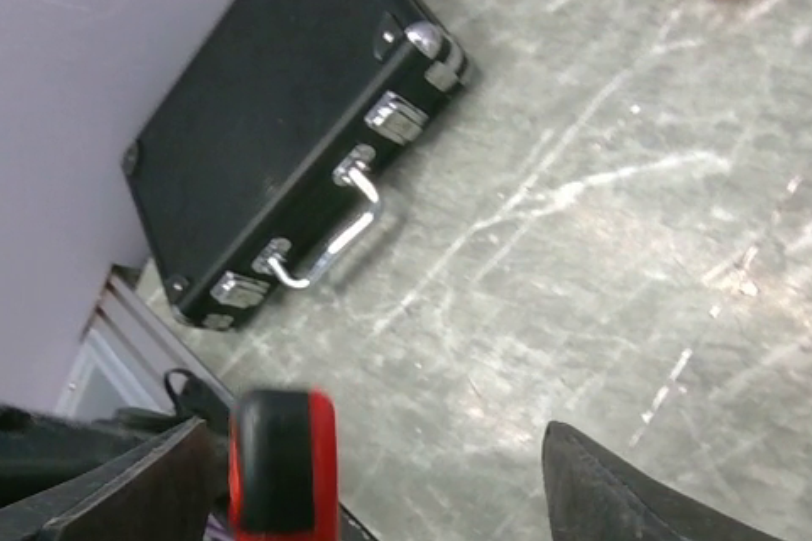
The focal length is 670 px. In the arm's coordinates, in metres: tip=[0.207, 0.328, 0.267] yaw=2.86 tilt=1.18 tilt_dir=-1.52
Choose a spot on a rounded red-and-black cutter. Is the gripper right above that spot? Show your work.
Rounded red-and-black cutter: at (285, 499)
Going straight down, the gripper lands at: (695, 459)
Offset right in the image ~ 0.021 m (as if seen from straight overhead; perspective puts the point's pixel left of the landing spot)
Offset up in the image ~ -0.013 m
Image right, in the arm's axes = (cos(yaw), sin(yaw)) = (cos(2.86), sin(2.86)) = (-0.961, 0.278)
Image up, in the arm's axes = (-sin(yaw), cos(yaw)) = (-0.278, -0.961)
Move = offset right * image right + offset up * image up = 0.021 * (-0.961, 0.278) + (-0.013) * (-0.278, -0.961) = (-0.017, 0.018) m
Goal = tip + move = (0.207, 0.328) + (-0.017, 0.018) = (0.190, 0.346) m
Distance to move = sqrt((-0.017)**2 + 0.018**2) = 0.025 m
Lined up (within 0.02 m)? 0.025 >= 0.02, so no
